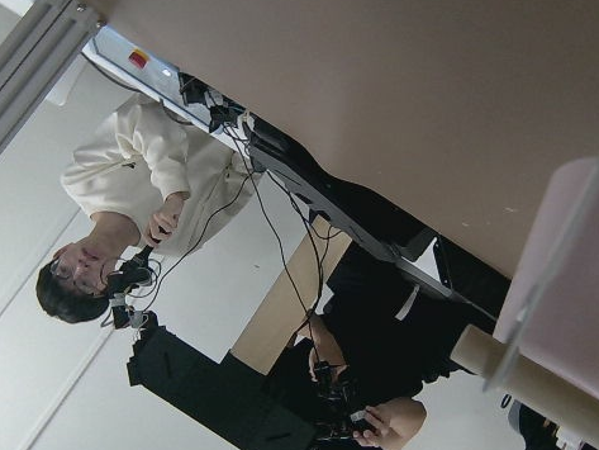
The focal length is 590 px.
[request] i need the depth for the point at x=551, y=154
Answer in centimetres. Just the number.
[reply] 40.0
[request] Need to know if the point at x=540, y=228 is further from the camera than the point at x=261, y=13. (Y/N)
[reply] N
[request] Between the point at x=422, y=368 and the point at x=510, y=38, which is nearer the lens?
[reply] point at x=510, y=38
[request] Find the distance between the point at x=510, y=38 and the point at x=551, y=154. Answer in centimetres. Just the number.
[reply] 11.1
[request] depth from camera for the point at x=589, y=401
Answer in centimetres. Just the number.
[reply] 17.6
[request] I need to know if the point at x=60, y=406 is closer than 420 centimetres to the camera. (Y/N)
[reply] Y
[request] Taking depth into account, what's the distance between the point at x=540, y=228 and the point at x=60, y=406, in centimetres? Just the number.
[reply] 263.9
